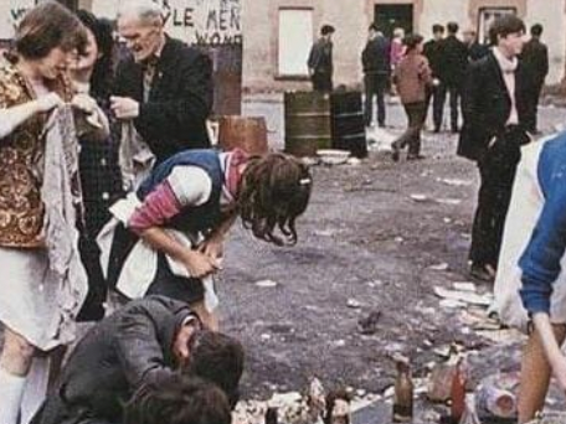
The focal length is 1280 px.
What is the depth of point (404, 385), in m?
5.141
